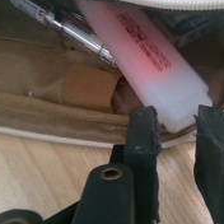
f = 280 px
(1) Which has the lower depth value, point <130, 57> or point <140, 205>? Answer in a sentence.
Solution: Of point <140, 205> and point <130, 57>, the one nearer the lens is point <140, 205>.
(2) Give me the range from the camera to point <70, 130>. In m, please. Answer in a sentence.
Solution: The distance between the lens and point <70, 130> is 0.137 m.
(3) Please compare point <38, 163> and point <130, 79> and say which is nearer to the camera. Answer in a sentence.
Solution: Looking at point <38, 163> and point <130, 79>, the camera sits closer to point <130, 79>.
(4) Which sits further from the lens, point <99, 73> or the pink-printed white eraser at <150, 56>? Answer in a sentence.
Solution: For the pink-printed white eraser at <150, 56> versus point <99, 73>, the deeper object is point <99, 73>.
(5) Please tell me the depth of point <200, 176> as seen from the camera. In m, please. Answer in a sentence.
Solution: In this image, the depth of point <200, 176> is roughly 0.088 m.
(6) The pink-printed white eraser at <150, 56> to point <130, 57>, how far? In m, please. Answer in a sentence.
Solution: The distance of the pink-printed white eraser at <150, 56> from point <130, 57> is about 0.008 m.
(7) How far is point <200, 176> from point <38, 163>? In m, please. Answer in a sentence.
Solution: Going straight from point <200, 176> to point <38, 163> covers 0.082 m.
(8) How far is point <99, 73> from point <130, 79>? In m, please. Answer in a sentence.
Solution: The vector from point <99, 73> to point <130, 79> has a length of 0.022 m.
